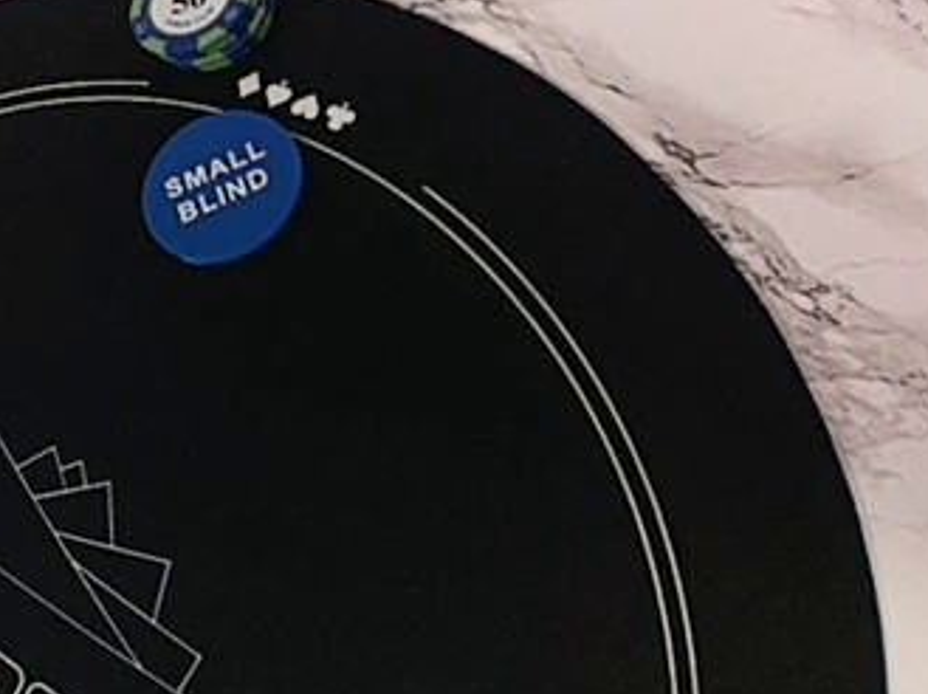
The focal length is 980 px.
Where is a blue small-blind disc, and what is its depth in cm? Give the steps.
Pixel: (224, 187)
Endpoints: (162, 247), (282, 127)
Apparent size = √((282 − 162)² + (247 − 127)²) = 170 px
True size ≈ 4.9 cm
Depth = focal length × true size / apparent size = 980 × 4.9 / 170 = 28.2 cm
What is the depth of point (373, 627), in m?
0.230
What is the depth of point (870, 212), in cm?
23.6
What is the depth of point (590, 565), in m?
0.223
